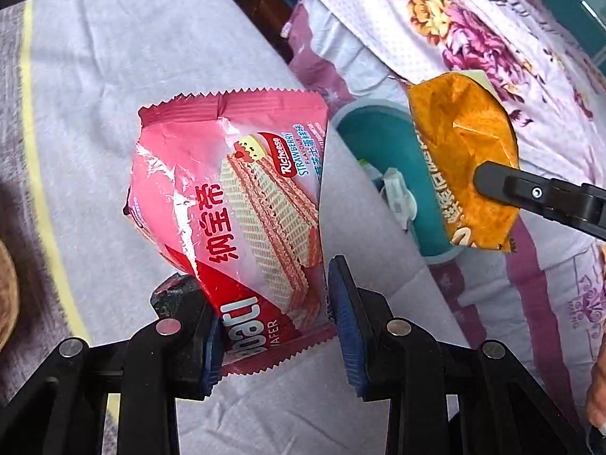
Express, in the camera's frame, the shift needed to bring the pink strawberry wafer wrapper at [237, 202] to the location of the teal trash bin at [375, 143]: left/right, up/down, forward/back. (Unit: cm) Answer: right by 16.1 cm, up by 7.1 cm, forward by 40.9 cm
Moving the pink strawberry wafer wrapper toward the orange bag at [465, 154]: is that a move to the left or to the right in this view? Answer: right
Is the pink strawberry wafer wrapper more than 9 cm in width? True or false? Answer: false
